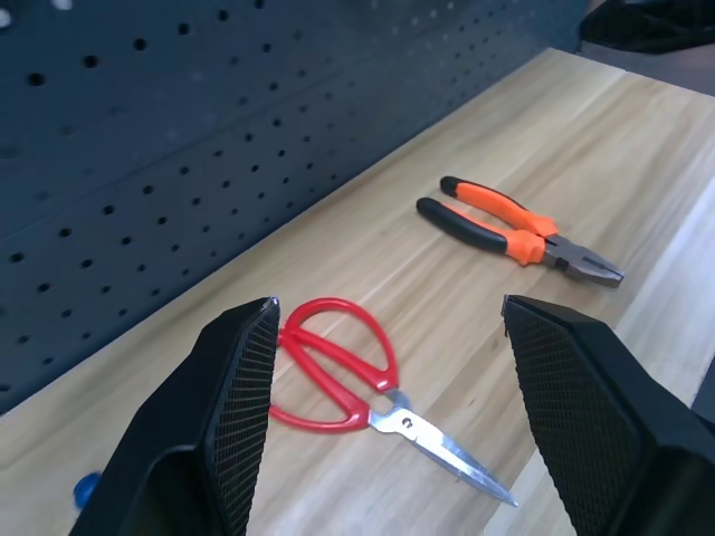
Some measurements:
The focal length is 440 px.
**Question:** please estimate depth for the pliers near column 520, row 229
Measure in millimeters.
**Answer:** 337 millimeters

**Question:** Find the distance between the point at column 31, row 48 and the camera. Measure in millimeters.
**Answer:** 173 millimeters

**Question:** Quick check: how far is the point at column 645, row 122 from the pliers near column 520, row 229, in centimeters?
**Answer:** 23.4 centimeters

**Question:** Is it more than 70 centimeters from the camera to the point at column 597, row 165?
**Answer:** No

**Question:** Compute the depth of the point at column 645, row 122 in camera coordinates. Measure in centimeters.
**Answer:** 44.4 centimeters

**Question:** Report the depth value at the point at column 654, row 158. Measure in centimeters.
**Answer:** 40.8 centimeters

